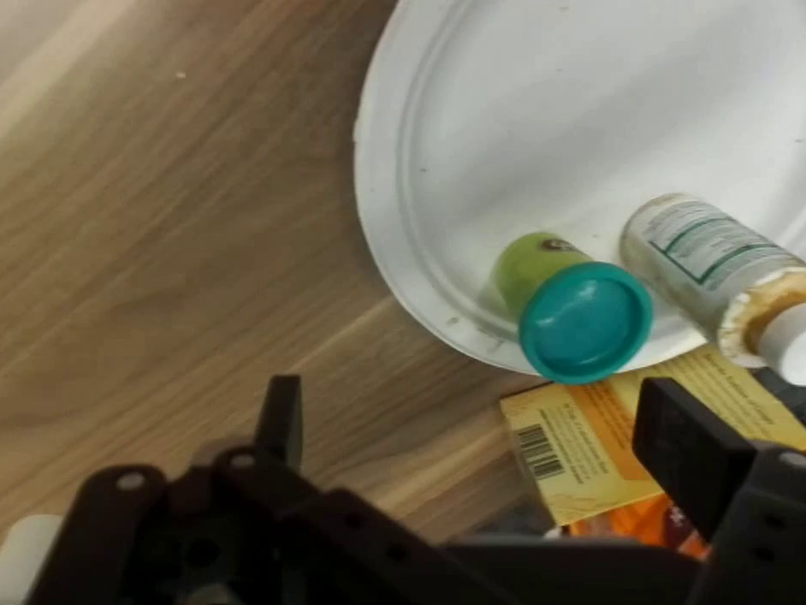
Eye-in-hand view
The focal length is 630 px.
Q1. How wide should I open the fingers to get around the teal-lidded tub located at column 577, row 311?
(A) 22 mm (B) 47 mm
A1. B

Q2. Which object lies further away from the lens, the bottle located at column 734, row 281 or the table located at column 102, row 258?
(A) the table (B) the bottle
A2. A

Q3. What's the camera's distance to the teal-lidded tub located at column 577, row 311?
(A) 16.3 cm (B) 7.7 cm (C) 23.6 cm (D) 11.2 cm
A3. C

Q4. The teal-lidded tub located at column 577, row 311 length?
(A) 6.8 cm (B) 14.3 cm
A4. A

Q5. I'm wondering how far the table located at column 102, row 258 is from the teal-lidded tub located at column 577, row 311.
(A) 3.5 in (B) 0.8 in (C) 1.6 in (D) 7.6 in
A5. D

